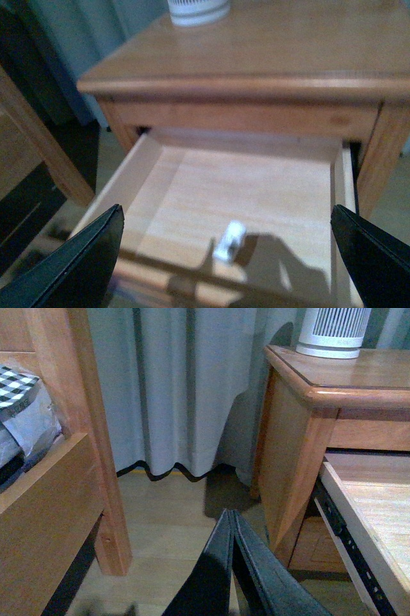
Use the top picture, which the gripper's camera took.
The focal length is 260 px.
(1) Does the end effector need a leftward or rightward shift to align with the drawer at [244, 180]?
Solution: Hmm, right.
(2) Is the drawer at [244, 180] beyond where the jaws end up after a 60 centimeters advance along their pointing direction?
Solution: no
